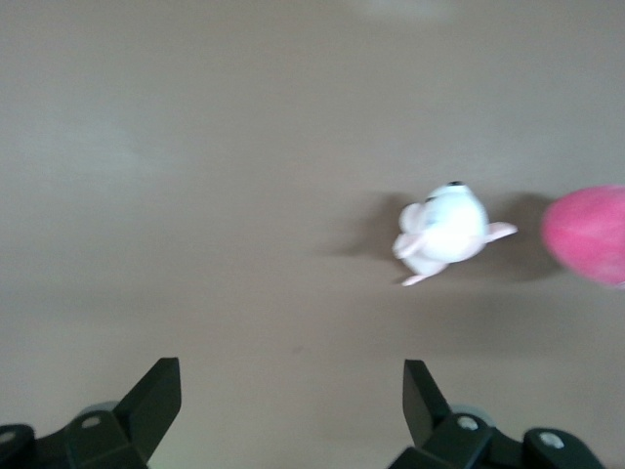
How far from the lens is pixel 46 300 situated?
62.5 cm

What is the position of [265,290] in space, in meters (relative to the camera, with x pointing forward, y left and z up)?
(0.655, 0.087, -0.090)

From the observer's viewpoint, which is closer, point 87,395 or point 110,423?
point 110,423

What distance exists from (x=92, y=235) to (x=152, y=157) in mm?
164

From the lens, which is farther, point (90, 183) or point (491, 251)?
point (491, 251)

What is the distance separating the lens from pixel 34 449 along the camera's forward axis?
10.3cm

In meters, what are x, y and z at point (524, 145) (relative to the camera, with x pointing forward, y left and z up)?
(0.665, -0.371, 0.166)

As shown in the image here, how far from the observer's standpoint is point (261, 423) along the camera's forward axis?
2.239ft

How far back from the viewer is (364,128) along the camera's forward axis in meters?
0.638

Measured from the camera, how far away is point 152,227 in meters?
0.626

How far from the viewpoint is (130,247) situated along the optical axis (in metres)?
0.627

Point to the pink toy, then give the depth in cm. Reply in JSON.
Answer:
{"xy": [590, 234], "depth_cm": 56.2}

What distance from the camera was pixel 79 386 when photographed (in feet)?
2.124

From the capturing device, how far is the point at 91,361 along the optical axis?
25.34 inches

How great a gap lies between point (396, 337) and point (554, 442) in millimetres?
613

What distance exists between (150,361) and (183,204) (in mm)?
278

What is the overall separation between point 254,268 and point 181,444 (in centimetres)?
34.8

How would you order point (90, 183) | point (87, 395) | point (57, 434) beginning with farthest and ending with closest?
point (87, 395)
point (90, 183)
point (57, 434)
